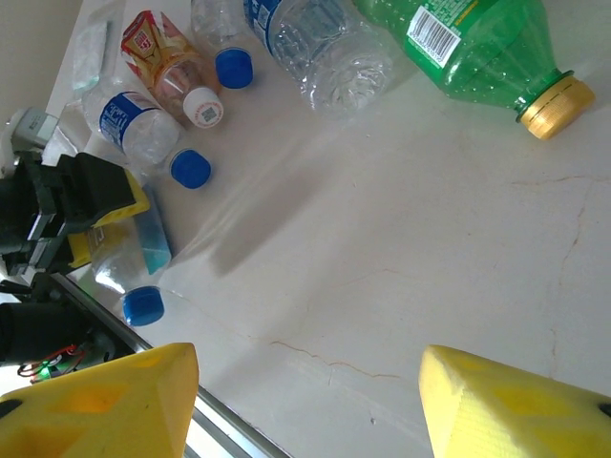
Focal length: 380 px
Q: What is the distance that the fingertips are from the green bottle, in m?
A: About 0.180 m.
